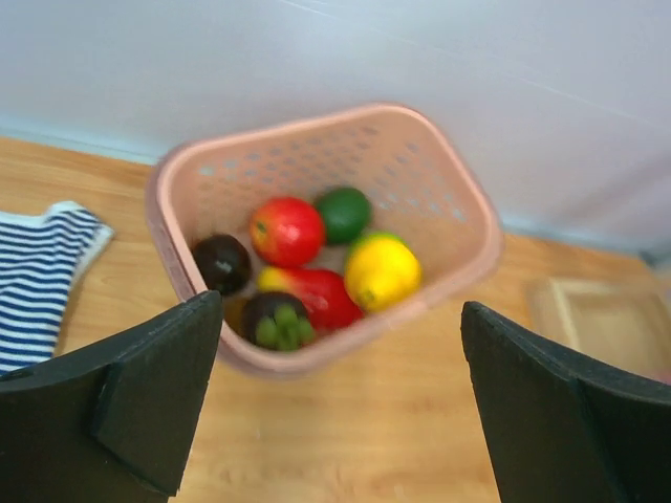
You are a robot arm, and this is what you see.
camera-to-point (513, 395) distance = 10 cm
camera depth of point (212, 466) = 39 cm
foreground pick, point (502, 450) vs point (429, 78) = Point (502, 450)
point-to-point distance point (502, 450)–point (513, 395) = 2 cm
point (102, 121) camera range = 45 cm
